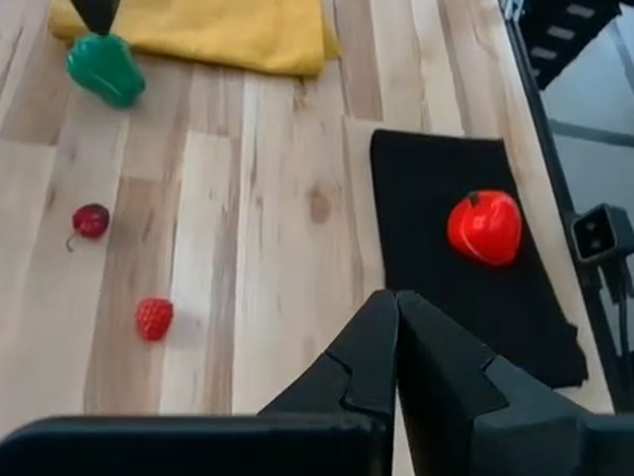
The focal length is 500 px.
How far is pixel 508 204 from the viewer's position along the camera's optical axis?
0.391 meters

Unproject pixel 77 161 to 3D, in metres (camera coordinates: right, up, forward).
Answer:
(-0.174, 0.056, 0.377)

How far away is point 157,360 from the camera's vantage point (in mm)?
331

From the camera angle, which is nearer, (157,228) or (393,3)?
(157,228)

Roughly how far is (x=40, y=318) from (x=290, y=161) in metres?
0.214

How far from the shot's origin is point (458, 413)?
2.46 inches

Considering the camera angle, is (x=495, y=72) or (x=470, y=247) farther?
(x=495, y=72)

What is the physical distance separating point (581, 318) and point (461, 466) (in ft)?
1.414

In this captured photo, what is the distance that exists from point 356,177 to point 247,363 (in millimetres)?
185

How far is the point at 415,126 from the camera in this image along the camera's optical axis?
0.482 metres

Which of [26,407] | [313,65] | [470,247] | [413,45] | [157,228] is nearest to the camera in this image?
[26,407]

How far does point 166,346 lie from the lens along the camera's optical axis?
13.20 inches

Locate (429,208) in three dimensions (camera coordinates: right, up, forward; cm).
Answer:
(9.8, 2.6, 42.9)

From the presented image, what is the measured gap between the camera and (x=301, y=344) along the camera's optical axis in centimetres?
35.9

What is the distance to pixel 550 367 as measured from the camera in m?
0.368

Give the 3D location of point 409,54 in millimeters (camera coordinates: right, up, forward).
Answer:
(100, 198, 528)

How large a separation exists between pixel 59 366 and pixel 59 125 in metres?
0.181

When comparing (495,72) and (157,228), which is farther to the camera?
(495,72)

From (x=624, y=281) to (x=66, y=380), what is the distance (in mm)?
437

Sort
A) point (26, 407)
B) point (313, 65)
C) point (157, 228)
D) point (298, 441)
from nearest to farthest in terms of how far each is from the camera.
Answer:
point (298, 441) → point (26, 407) → point (157, 228) → point (313, 65)

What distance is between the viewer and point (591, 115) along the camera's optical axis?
6.649 ft

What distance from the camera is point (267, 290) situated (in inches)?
14.57

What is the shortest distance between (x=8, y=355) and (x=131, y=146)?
16.8cm
